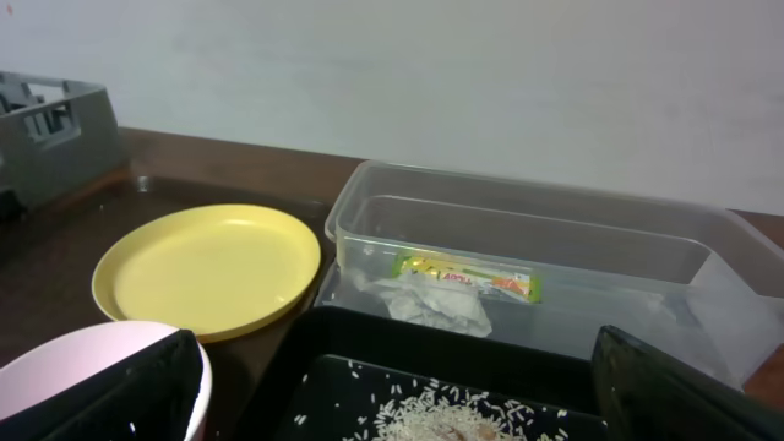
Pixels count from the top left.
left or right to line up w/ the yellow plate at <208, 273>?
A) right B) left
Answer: B
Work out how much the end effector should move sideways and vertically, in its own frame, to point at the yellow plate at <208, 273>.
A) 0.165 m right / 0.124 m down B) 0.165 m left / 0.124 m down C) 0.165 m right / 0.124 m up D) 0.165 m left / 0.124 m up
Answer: B
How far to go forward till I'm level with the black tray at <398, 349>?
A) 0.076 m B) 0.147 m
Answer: B
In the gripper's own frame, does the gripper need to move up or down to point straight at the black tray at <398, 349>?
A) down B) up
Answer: A
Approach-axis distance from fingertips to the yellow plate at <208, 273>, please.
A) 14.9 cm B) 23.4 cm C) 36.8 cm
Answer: B
